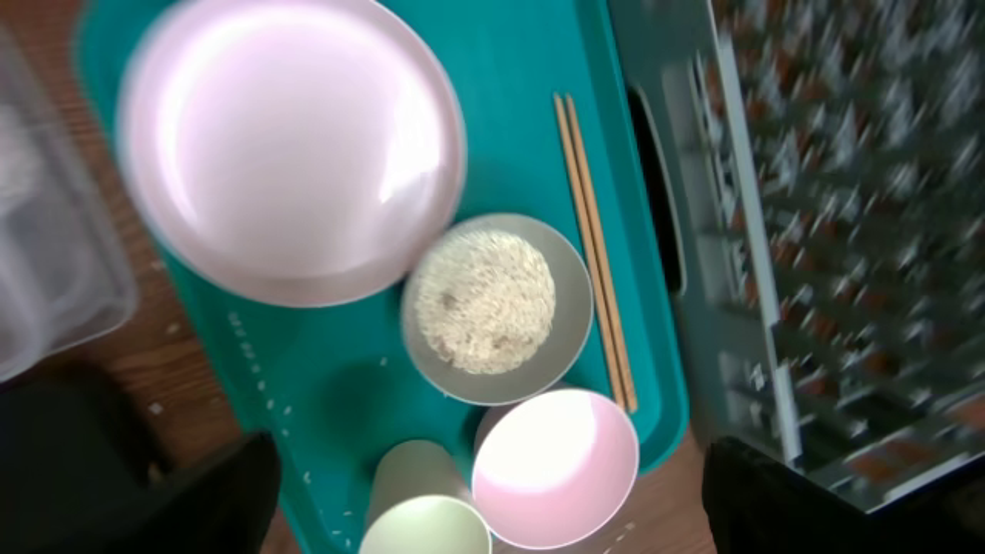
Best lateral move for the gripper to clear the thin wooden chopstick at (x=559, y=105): left.
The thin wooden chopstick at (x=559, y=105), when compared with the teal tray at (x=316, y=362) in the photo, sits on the right.
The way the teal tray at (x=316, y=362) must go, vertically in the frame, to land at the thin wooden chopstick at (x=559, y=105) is up.
